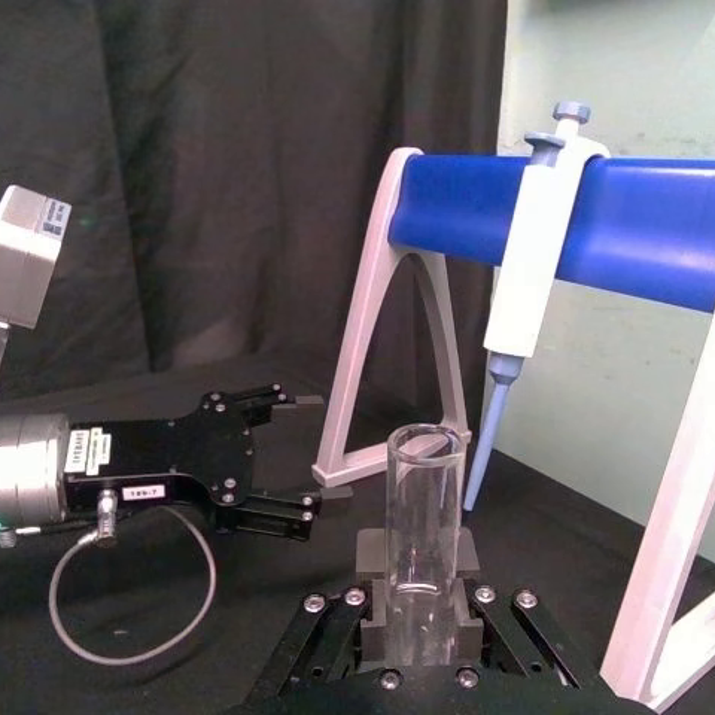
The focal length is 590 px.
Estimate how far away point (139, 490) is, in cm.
30.7
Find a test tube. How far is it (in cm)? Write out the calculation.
Location: (419, 624)
Edges: (386, 544), (456, 546)
Size in the image = √((456 - 386)² + (546 - 544)²) = 70 px
True size ≈ 1.6 cm
Distance = focal length · true size / size in the image = 590 · 1.6 / 70 = 13.5 cm
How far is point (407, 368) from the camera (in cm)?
97.8
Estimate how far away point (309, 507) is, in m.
0.321
